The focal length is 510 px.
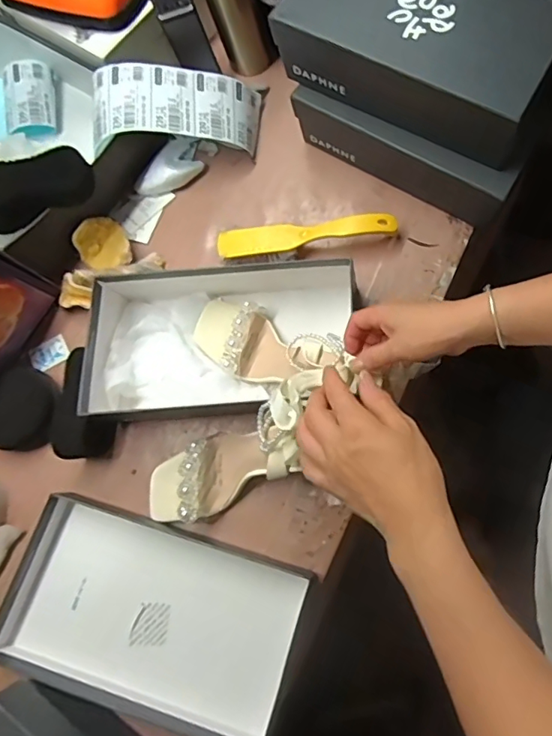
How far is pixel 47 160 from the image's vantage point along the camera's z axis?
61.1cm

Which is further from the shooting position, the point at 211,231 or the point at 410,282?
the point at 211,231

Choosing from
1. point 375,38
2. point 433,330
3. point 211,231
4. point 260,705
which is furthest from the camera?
point 211,231

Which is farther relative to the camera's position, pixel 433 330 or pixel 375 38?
pixel 375 38

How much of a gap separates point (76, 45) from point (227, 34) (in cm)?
19.0

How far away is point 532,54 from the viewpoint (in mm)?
441

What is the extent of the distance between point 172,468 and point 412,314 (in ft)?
1.112

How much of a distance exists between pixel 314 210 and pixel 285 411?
317 mm

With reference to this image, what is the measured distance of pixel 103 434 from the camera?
0.664m

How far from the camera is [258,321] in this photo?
64.4 centimetres

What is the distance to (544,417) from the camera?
2.792ft

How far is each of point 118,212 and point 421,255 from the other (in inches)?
16.44

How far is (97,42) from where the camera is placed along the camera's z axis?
649 mm

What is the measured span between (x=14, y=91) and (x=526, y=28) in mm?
681

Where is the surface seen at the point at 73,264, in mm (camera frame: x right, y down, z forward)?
(-248, -144, 706)

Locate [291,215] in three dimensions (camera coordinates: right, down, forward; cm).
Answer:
(2.8, -21.4, 67.7)

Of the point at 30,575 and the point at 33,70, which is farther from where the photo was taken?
the point at 33,70

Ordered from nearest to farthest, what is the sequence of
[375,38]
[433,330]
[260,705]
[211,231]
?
1. [433,330]
2. [375,38]
3. [260,705]
4. [211,231]

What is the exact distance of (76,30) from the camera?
65.4 cm

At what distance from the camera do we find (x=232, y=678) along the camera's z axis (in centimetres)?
59.0

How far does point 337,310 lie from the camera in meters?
0.628

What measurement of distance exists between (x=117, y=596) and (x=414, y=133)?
62.1 cm

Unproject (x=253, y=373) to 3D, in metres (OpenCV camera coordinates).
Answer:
(-0.018, -0.001, 0.629)
